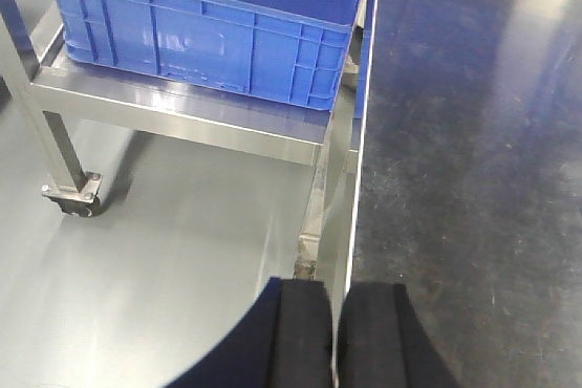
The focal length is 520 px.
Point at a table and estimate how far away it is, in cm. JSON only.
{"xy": [503, 185], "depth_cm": 28.5}
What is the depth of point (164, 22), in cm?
71.7
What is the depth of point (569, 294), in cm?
26.6
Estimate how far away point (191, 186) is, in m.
1.19
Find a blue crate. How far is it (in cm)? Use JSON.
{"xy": [200, 37], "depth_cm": 73.3}
